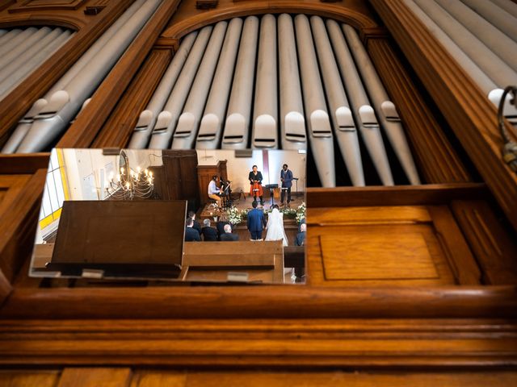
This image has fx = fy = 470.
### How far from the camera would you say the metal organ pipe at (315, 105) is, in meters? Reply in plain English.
In this image, the depth of the metal organ pipe at (315, 105) is roughly 2.377 m.

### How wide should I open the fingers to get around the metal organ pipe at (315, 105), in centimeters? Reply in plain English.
For the metal organ pipe at (315, 105), the width is 10.0 cm.

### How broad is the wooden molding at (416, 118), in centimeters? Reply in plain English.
Edge to edge, the wooden molding at (416, 118) spans 13.4 cm.

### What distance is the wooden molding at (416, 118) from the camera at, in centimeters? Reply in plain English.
The camera is separated from the wooden molding at (416, 118) by 219.9 cm.

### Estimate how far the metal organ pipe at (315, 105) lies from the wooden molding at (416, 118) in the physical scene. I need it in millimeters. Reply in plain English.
Taking depth into account, the wooden molding at (416, 118) and the metal organ pipe at (315, 105) are 498 mm apart.

